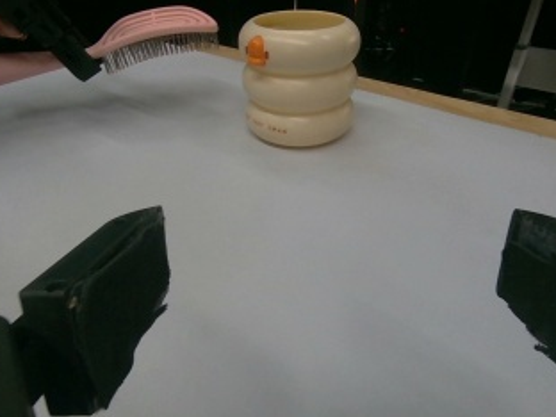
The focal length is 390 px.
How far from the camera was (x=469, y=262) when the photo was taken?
8.98 inches

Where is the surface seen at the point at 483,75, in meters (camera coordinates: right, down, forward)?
(0.868, -0.560, 1.589)

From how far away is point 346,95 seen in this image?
0.329 meters

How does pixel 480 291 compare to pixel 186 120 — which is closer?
pixel 480 291

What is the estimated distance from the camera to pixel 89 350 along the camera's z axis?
0.063 m

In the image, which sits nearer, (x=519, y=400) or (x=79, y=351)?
(x=79, y=351)

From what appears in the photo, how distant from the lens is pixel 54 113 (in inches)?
16.94

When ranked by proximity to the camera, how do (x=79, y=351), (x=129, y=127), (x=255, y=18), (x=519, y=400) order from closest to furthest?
1. (x=79, y=351)
2. (x=519, y=400)
3. (x=255, y=18)
4. (x=129, y=127)

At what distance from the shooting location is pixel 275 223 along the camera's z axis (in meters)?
0.265

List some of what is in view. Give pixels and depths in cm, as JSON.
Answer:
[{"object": "hairbrush", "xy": [150, 36], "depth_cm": 36.8}, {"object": "cup", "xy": [300, 77], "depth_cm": 30.5}]

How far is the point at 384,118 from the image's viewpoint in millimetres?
392

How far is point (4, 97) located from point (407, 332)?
522mm

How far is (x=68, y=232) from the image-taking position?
266 millimetres

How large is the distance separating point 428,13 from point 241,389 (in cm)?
189.7

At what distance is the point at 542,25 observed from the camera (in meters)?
1.412

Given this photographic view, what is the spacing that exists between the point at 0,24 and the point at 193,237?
0.815ft

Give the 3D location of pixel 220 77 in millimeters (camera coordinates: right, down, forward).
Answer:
(-75, -171, 508)

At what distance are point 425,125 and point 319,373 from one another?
0.929 ft
